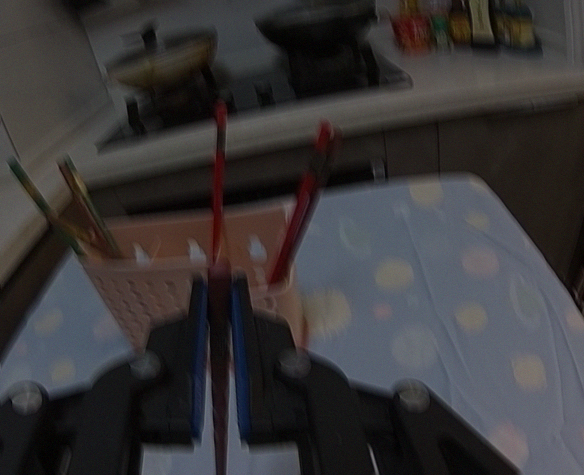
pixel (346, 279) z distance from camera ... 43.7 centimetres
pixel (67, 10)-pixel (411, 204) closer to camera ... Pixel (411, 204)
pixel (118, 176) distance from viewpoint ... 75.0 centimetres
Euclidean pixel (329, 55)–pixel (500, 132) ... 46.8 centimetres
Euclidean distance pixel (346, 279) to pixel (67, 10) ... 121.1 centimetres
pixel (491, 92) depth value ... 67.1 centimetres
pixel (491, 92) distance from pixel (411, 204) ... 37.9 centimetres
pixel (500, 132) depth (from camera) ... 73.5 centimetres
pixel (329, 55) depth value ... 90.3 centimetres
